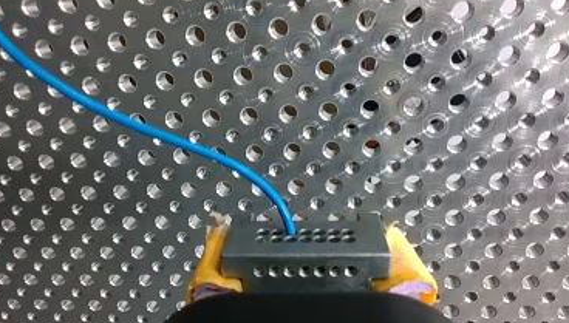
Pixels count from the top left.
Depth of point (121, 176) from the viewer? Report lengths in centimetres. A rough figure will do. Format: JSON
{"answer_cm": 26}
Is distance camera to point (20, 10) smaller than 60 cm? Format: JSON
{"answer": true}
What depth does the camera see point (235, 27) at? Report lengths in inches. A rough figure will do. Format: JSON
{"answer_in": 9}
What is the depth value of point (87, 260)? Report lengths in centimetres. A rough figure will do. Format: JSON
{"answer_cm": 29}
